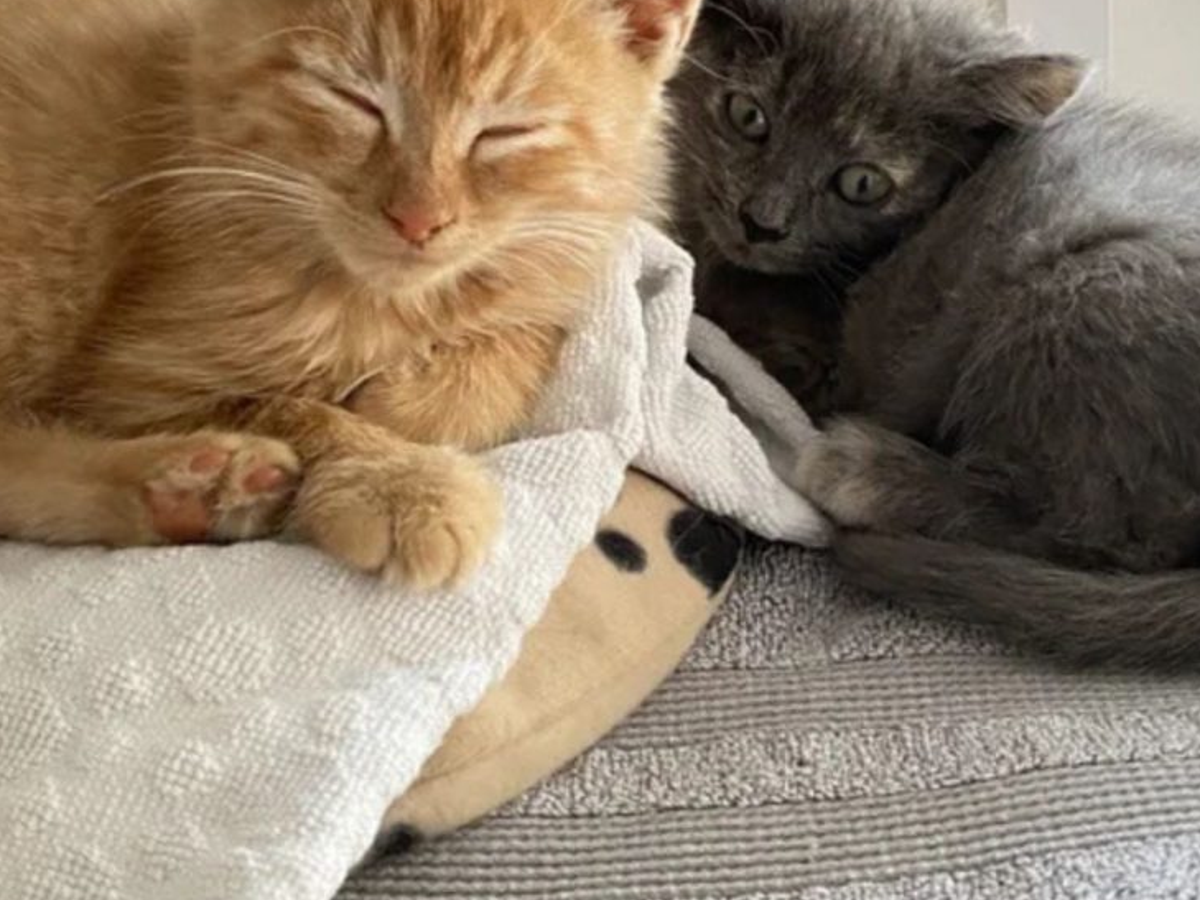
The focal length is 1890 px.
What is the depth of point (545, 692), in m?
0.312
